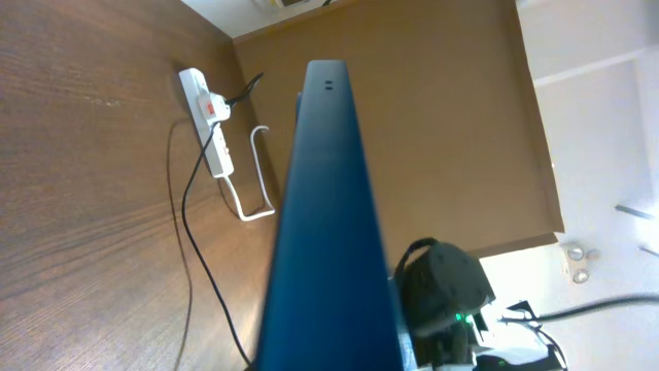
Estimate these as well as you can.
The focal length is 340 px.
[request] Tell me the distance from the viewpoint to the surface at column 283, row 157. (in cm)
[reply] The surface at column 283, row 157 appears at a camera distance of 105.5 cm.
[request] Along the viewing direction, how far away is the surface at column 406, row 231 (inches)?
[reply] From the lens, the surface at column 406, row 231 is about 41.2 in away.
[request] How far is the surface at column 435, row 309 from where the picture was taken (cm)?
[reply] In this image, the depth of the surface at column 435, row 309 is roughly 25.2 cm.
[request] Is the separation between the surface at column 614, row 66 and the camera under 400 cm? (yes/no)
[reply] yes
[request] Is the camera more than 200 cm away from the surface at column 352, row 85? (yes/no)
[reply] no
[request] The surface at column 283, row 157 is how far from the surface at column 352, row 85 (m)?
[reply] From the surface at column 352, row 85 to the surface at column 283, row 157 it is 0.306 m.
